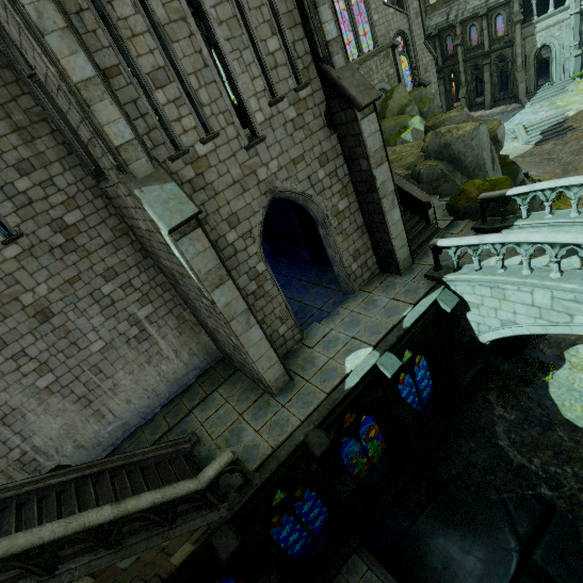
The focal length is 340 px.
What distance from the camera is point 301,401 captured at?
10.1m

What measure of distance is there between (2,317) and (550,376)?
63.8 ft

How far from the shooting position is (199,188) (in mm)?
8955

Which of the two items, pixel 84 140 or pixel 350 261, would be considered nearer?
pixel 84 140

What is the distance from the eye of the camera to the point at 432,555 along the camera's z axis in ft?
36.8

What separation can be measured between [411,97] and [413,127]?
472 centimetres

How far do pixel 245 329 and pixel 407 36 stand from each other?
36546 mm

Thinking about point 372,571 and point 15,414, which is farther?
point 372,571

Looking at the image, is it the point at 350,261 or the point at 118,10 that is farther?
the point at 350,261

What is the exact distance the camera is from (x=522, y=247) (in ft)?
30.9

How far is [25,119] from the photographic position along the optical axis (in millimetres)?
9154

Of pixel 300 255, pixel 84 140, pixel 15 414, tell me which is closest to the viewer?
pixel 84 140

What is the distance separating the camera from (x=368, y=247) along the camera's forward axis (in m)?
13.3

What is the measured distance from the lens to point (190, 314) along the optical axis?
12490 millimetres

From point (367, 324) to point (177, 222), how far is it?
7053 millimetres

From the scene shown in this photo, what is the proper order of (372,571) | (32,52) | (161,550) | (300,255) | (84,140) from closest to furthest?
(32,52) → (161,550) → (84,140) → (372,571) → (300,255)

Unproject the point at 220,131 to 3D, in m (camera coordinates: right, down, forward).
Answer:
(-1.88, -4.16, 8.98)

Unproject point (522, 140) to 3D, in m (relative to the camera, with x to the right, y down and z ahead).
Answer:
(20.33, -13.30, 31.22)

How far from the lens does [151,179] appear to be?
7653 millimetres

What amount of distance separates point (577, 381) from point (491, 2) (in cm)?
3813

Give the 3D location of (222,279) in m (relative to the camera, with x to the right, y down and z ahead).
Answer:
(-1.79, -0.29, 8.71)

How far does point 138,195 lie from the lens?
746 centimetres

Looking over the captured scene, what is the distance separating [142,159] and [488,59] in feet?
141
